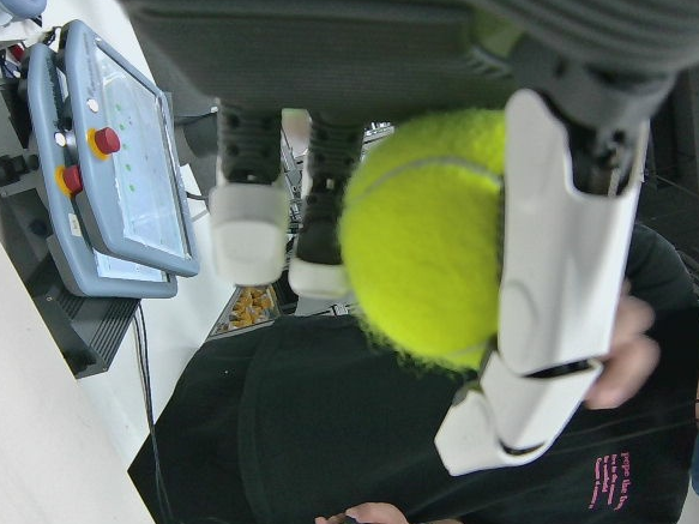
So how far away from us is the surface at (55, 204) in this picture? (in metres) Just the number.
0.605
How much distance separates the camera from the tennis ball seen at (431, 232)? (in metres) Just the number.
0.106
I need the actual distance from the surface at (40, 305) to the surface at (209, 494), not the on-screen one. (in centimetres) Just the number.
37.3
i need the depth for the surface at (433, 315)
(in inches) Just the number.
4.4
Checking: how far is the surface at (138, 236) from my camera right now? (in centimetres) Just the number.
70.7
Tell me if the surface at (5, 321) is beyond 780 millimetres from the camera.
Nope.
